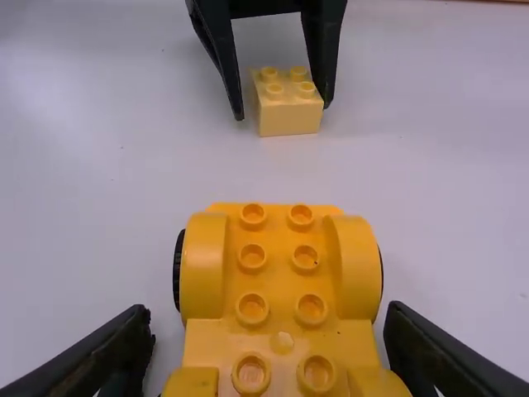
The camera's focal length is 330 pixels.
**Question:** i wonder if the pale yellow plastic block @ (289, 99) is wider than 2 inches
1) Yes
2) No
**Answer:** 2

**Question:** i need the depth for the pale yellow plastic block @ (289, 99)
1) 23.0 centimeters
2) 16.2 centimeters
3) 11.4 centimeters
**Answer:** 2

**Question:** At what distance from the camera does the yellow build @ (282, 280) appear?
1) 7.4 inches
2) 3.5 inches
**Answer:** 2

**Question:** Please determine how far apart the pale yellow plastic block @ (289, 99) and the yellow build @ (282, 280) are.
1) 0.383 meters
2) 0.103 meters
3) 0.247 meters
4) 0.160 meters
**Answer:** 2

